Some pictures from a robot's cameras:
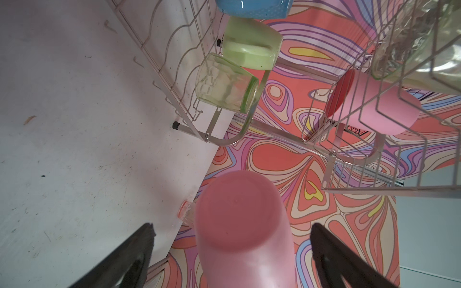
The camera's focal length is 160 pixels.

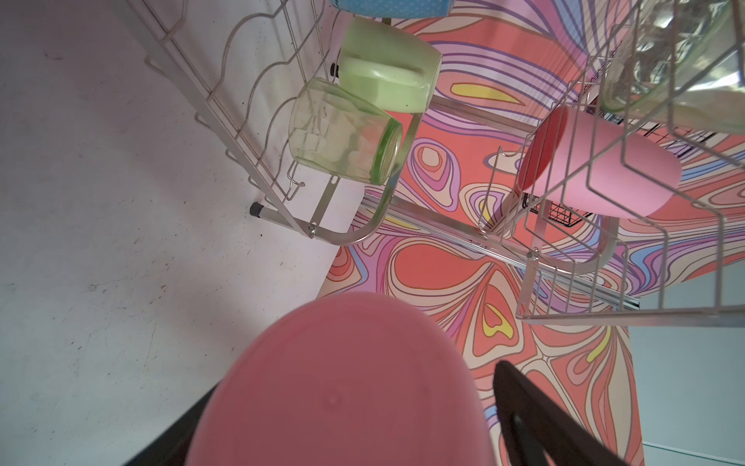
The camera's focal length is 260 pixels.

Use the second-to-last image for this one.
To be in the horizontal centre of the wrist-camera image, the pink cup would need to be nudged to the left.
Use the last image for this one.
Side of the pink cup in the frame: right.
